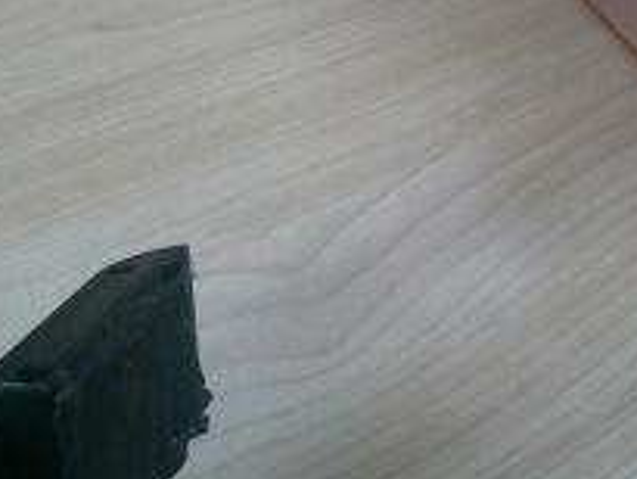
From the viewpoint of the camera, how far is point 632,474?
15.6cm

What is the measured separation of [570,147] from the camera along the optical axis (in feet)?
0.659

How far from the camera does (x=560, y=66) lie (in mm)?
216

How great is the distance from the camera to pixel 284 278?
18.6 centimetres

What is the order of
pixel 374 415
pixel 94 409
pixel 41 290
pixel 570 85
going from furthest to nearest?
pixel 570 85
pixel 41 290
pixel 374 415
pixel 94 409

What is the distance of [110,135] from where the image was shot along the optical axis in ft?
0.698

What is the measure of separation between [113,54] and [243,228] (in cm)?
7.9

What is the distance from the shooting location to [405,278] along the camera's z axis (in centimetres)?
18.4

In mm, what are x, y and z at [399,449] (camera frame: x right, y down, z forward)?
(20, 52, 163)

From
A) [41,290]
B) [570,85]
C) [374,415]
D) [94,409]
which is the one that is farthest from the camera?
[570,85]

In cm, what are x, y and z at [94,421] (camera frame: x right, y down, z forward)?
(-2.3, 1.9, 7.1)

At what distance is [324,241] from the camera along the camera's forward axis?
0.191 metres

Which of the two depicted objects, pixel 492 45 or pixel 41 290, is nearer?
pixel 41 290

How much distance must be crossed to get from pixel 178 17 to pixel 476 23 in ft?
0.328

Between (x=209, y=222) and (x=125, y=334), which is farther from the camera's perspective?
(x=209, y=222)

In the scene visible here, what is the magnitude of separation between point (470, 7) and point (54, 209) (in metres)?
0.148

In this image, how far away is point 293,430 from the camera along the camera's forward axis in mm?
167

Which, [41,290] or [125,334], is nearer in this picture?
[125,334]

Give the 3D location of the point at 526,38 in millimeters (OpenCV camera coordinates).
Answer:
(70, -67, 222)

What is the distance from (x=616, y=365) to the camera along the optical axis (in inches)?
6.62

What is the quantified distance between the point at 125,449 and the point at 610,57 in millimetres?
201

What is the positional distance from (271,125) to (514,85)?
0.078m

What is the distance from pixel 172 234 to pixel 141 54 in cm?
6.8
